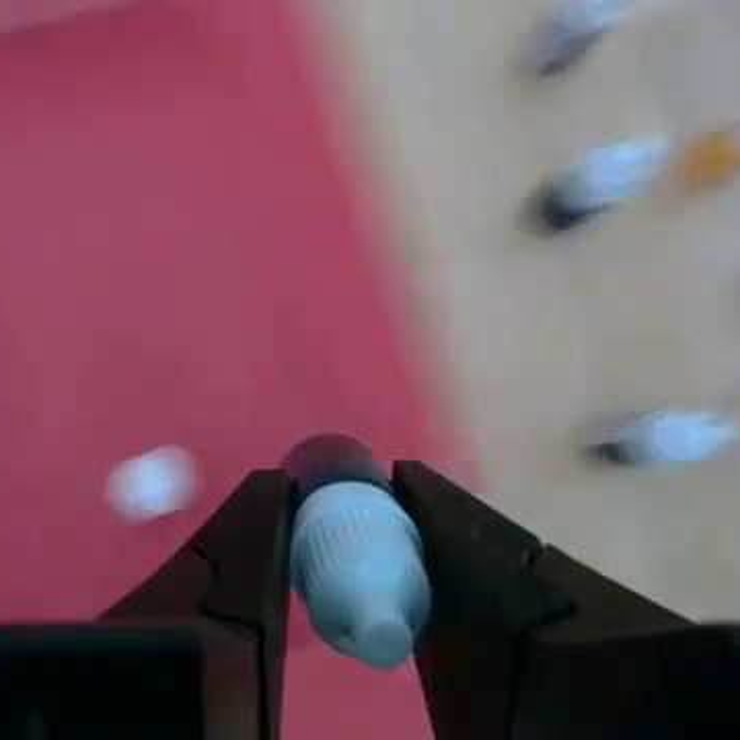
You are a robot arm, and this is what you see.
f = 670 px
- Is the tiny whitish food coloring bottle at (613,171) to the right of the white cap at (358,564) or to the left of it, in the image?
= right
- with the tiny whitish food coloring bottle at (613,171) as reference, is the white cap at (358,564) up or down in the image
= down
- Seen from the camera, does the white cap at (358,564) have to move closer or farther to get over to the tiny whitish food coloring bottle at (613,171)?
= farther
